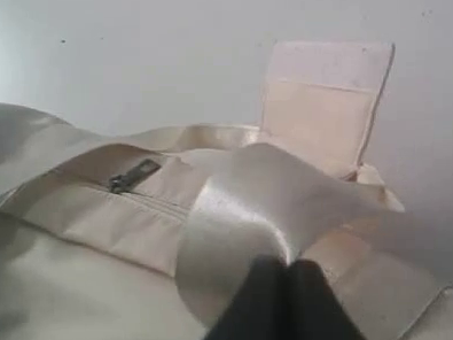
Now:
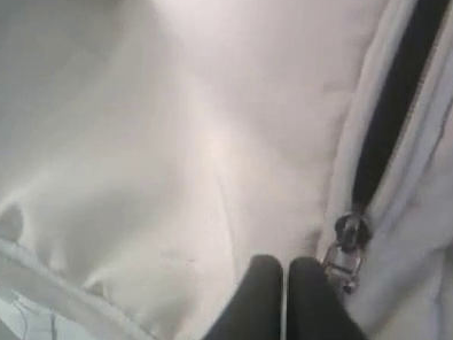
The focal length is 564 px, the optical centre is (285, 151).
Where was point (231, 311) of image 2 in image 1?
on the gripper
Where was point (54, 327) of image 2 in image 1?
out of view
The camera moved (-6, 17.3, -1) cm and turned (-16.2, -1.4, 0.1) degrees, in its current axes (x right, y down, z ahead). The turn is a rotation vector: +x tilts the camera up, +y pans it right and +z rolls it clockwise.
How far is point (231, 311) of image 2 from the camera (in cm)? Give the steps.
In image 1: it moves with the camera, so can't triangulate
Depth by eye ≈ 9.2 cm
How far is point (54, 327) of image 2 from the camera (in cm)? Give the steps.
In image 1: out of view, so can't triangulate
Depth by eye ≈ 39.7 cm
